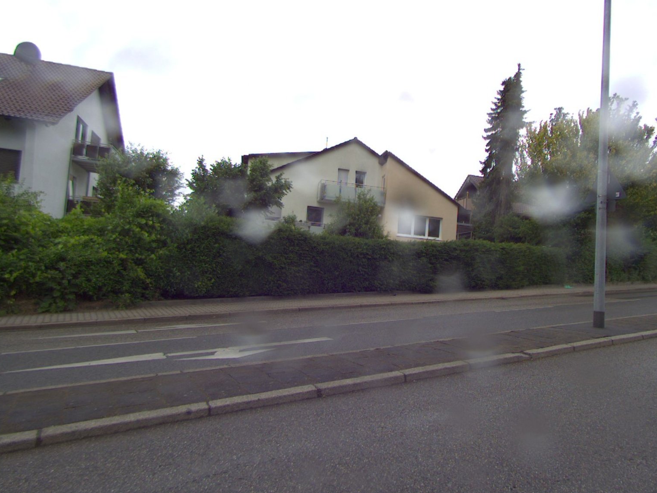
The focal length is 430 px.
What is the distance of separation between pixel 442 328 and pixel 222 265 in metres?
7.82

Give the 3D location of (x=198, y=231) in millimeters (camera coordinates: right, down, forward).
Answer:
(-4128, -448, 13604)

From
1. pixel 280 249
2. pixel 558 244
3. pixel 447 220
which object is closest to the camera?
pixel 280 249

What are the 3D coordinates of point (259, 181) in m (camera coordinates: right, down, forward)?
(-3.84, -3.48, 23.79)

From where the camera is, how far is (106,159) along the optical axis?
619 inches

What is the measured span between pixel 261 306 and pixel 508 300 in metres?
8.62

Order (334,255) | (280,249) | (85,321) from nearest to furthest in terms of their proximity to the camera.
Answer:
(85,321)
(280,249)
(334,255)

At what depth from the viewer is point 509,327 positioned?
26.6 feet

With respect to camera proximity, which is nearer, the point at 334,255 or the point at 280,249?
the point at 280,249

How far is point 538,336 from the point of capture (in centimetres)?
739

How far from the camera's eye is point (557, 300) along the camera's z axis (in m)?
15.1

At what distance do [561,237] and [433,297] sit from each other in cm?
1241

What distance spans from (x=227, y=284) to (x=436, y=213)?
19008 mm

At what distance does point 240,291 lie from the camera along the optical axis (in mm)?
14380

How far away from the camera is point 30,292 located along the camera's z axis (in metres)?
11.5

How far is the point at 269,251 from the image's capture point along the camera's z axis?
1481 centimetres

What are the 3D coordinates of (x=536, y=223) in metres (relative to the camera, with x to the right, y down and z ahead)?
(12.41, -1.30, 25.08)

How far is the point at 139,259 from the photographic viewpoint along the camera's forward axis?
12.9 m

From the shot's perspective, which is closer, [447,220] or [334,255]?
[334,255]

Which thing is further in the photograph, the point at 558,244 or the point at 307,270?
the point at 558,244

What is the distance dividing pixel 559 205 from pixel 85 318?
83.2 ft

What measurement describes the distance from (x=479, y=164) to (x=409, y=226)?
9148mm

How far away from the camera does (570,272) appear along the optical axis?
24394 mm
